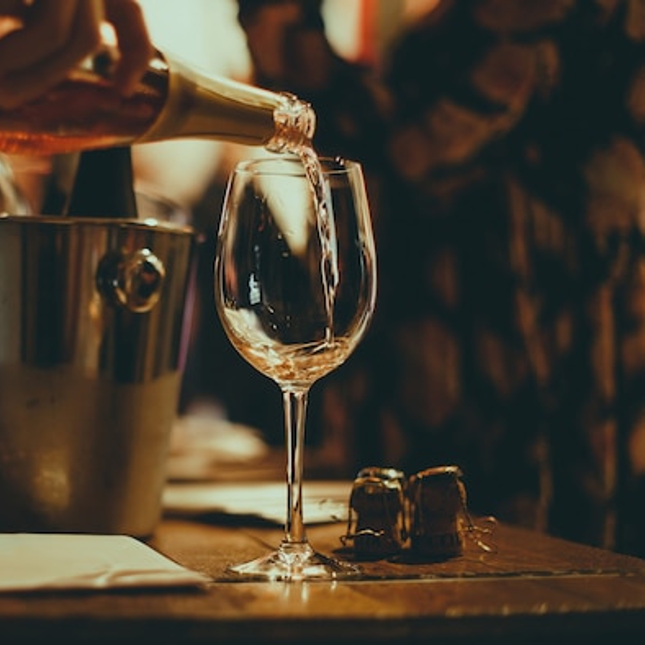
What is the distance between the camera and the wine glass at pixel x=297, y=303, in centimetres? 77 centimetres
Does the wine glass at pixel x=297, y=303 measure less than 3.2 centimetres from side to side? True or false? False
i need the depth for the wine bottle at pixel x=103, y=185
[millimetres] 955 millimetres
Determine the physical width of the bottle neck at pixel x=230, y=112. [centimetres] 3 centimetres
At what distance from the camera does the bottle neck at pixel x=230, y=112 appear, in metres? 0.85 metres
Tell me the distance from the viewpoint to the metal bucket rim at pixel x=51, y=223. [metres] 0.82 metres
